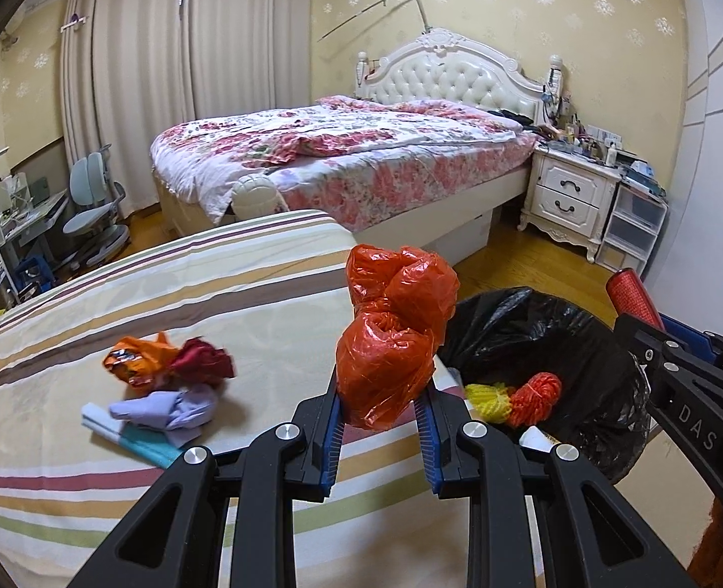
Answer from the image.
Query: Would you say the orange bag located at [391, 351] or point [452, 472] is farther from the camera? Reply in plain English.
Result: Of the pair the orange bag located at [391, 351] and point [452, 472], the one farther out is the orange bag located at [391, 351].
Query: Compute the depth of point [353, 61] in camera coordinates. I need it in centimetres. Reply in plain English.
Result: Along the camera's viewing axis, point [353, 61] is 246.8 centimeters out.
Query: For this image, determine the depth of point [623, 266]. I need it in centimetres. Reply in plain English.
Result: The distance from the camera to point [623, 266] is 129.3 centimeters.
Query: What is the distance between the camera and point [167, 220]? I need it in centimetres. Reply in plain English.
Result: The distance between the lens and point [167, 220] is 194.2 centimeters.
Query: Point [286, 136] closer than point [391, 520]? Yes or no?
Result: No.
